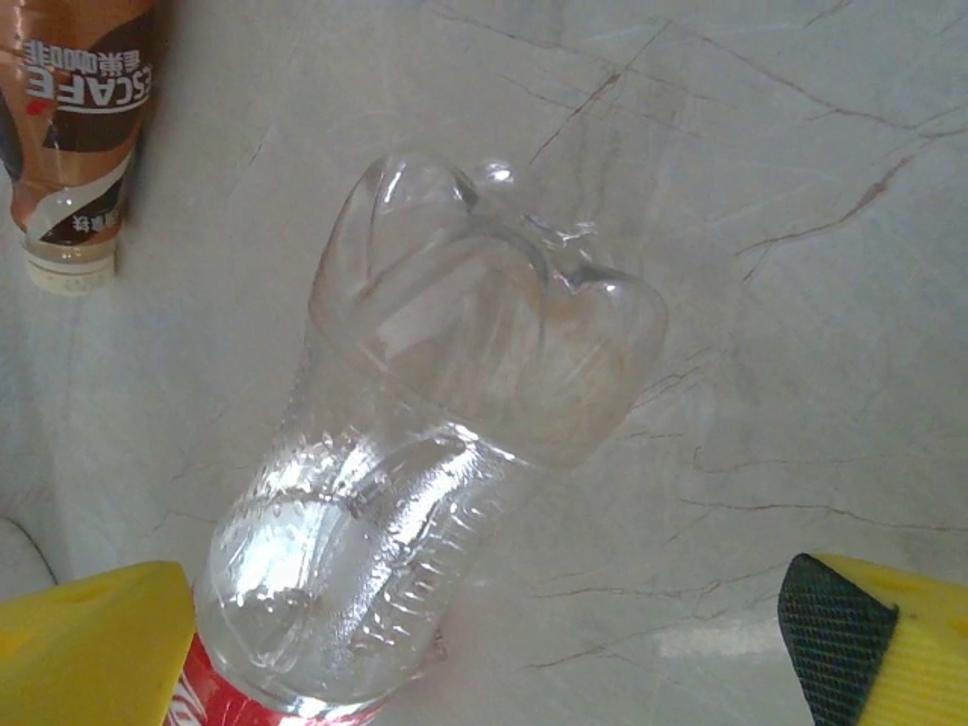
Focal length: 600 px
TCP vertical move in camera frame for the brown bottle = Up.
